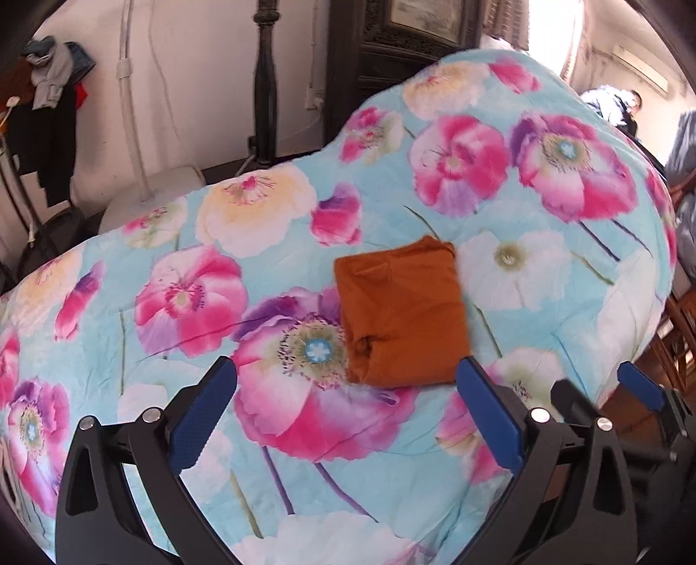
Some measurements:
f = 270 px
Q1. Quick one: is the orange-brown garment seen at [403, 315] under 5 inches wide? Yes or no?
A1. no

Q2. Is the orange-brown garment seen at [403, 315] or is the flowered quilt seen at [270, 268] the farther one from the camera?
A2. My answer is the flowered quilt.

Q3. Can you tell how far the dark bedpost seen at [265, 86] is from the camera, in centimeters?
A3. Estimated at 49.4 centimeters.

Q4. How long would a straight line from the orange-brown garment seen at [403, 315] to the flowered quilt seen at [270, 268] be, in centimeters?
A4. About 21.1 centimeters.

